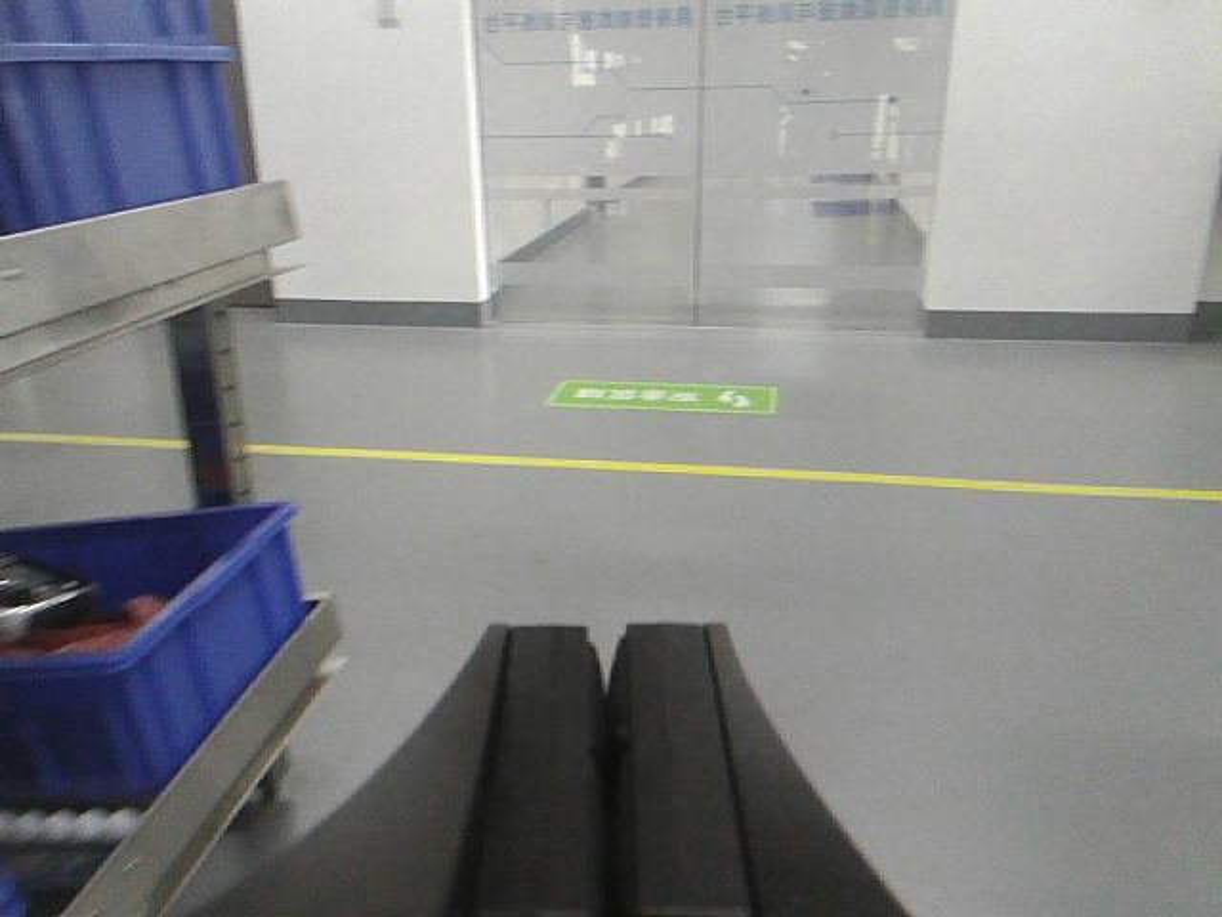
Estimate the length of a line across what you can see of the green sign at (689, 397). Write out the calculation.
True size ≈ 74.0 cm
Opposite edges: (555, 392), (776, 401)
Size in the image = √((776 − 555)² + (401 − 392)²) = 221 px
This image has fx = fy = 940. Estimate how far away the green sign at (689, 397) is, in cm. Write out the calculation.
Depth = focal length × true size ÷ size in the image = 940 × 74.0 ÷ 221 = 314.8 cm
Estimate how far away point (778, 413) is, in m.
2.93
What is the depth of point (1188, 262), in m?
3.45
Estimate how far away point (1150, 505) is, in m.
2.22
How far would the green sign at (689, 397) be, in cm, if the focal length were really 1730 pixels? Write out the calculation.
Depth = focal length × true size ÷ size in the image = 1730 × 74.0 ÷ 221 = 579.3 cm
